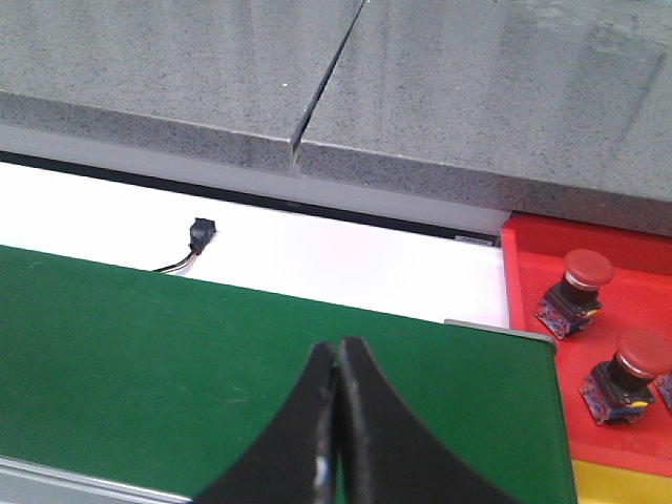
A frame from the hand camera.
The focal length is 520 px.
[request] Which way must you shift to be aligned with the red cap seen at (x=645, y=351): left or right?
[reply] right
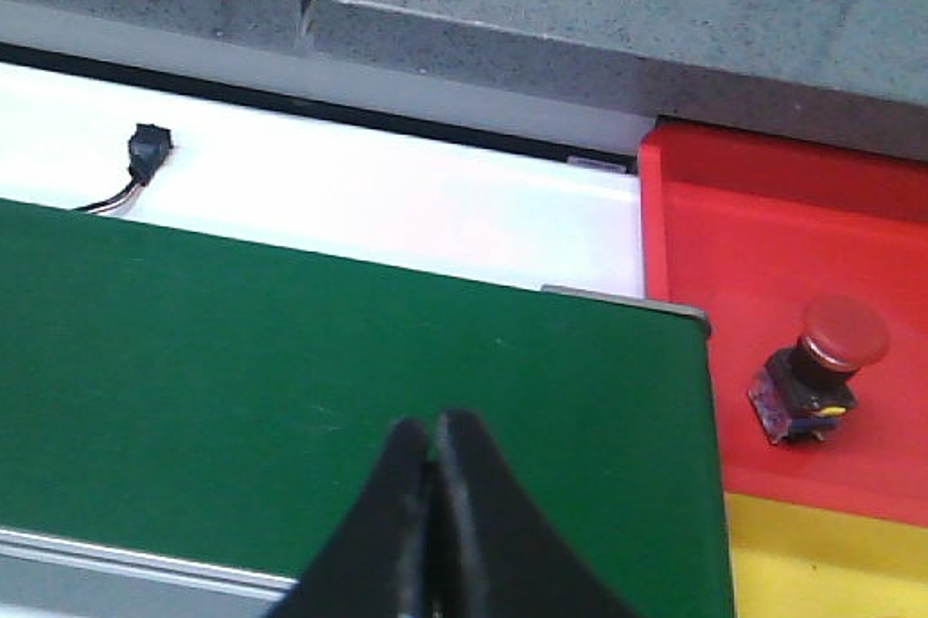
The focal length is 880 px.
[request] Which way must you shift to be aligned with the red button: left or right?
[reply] right
